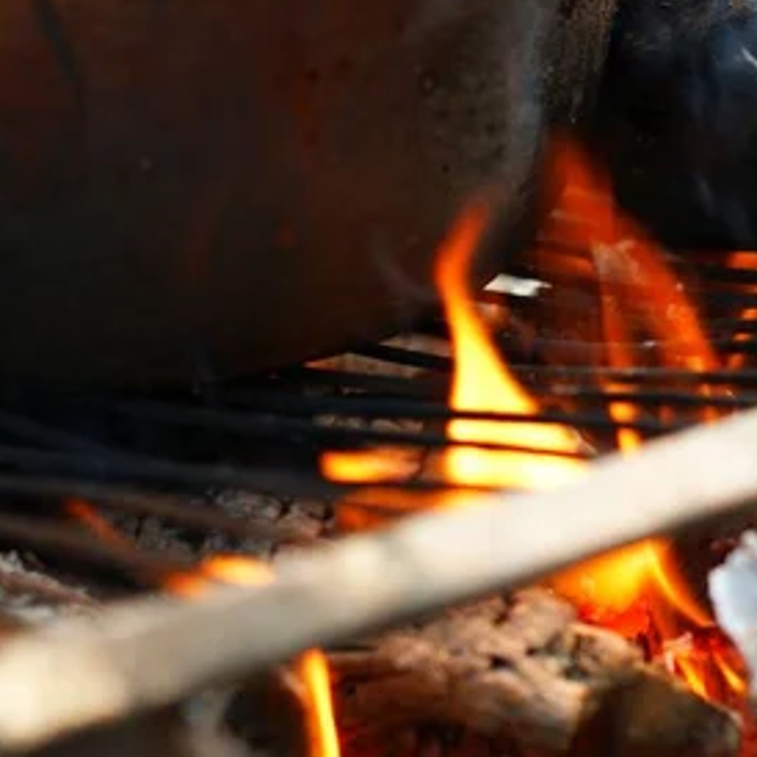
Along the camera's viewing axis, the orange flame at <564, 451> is 595 mm out.
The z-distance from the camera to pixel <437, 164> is 575 mm.
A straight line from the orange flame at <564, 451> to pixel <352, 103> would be 93 mm long.
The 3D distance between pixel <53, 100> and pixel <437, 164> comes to 84 mm.
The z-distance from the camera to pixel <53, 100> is 534 mm.
